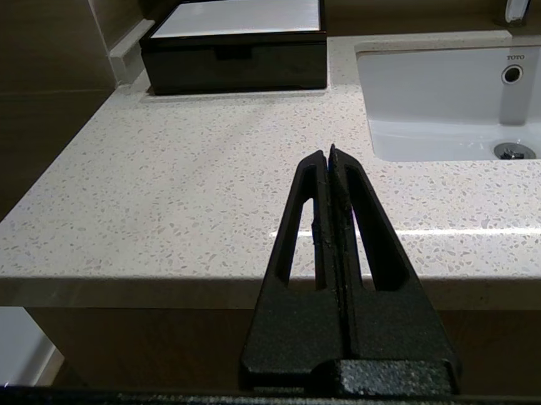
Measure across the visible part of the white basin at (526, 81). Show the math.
True size ~ 15.0 cm
Edge pixels: (525, 46), (528, 146)
Size in pixels = sqrt((528 - 525)**2 + (146 - 46)**2) = 100 px
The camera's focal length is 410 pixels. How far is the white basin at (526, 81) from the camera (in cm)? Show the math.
Depth = focal length * true size / size in pixels = 410 * 15.0 / 100 = 61.5 cm
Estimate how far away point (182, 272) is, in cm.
28.6
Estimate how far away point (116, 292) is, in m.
0.296
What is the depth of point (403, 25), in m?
0.642
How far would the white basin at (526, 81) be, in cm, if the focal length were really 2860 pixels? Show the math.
Depth = focal length * true size / size in pixels = 2860 * 15.0 / 100 = 429.0 cm
